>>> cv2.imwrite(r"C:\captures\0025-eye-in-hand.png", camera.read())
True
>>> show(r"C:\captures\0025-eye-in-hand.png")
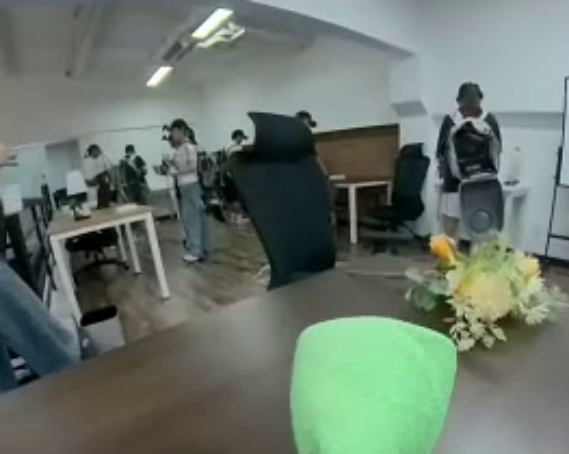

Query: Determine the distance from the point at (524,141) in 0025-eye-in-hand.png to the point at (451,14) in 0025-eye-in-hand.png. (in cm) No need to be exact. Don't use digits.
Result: One hundred fifty-one centimetres
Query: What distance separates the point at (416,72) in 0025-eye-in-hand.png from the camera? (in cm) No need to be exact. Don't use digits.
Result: Three hundred eighteen centimetres
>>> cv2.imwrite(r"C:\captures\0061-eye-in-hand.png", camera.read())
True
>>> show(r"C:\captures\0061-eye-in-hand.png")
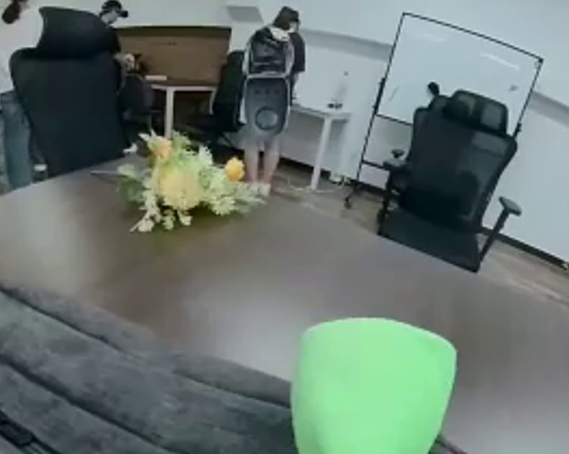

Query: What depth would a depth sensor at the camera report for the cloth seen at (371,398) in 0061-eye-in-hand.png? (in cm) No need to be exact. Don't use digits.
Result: Nine centimetres
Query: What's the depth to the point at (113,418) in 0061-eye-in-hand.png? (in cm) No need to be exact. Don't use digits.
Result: Fifteen centimetres
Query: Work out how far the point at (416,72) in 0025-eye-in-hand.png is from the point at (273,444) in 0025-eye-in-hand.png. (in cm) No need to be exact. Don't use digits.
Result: Three hundred seventy-one centimetres
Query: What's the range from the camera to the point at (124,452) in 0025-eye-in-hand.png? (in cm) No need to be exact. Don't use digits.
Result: Twenty-three centimetres
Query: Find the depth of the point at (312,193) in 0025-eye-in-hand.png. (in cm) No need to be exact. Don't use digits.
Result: One hundred thirty-eight centimetres
